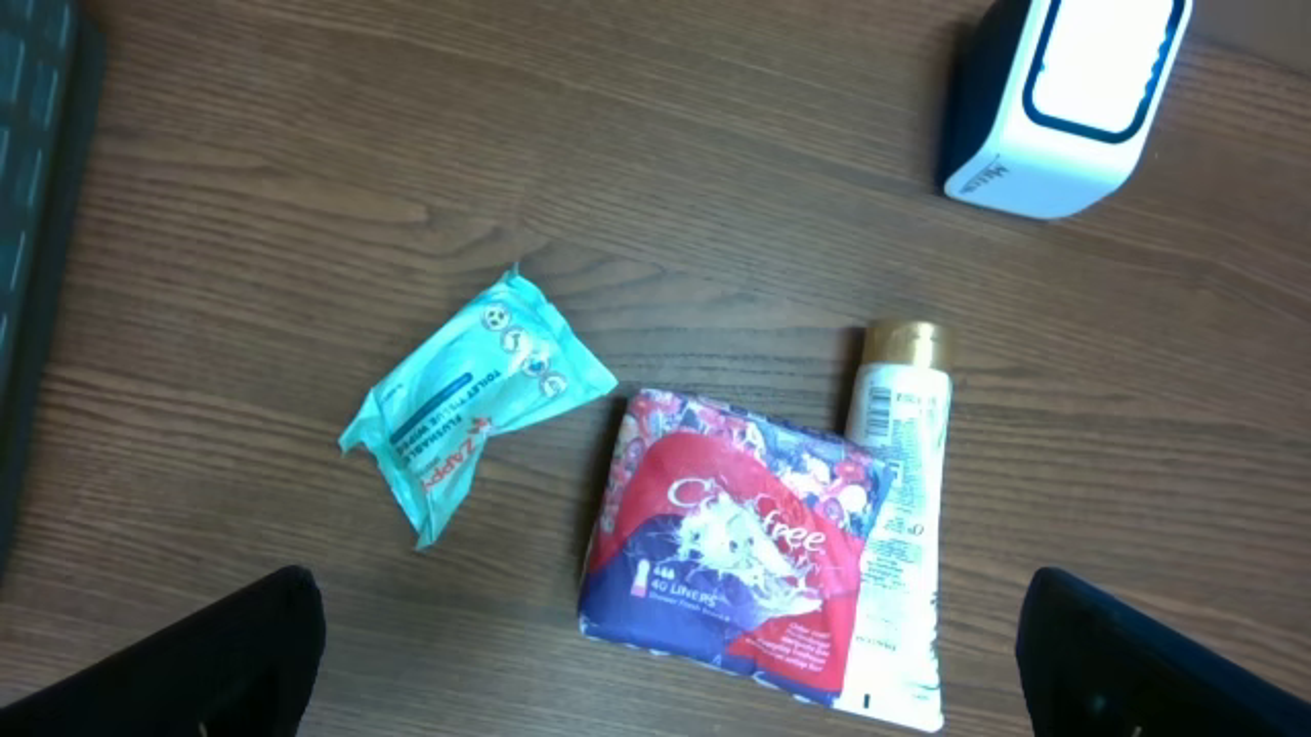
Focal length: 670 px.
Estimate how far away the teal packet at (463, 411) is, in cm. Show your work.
True size ≈ 12.0 cm
Opposite edges: (386, 477), (567, 323)
Apparent size = √((567 − 386)² + (477 − 323)²) = 238 px
Distance from the camera = focal length × true size ÷ apparent size = 670 × 12.0 ÷ 238 = 33.8 cm
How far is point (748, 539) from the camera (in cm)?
30.0
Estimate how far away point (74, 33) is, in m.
0.317
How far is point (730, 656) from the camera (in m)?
0.304
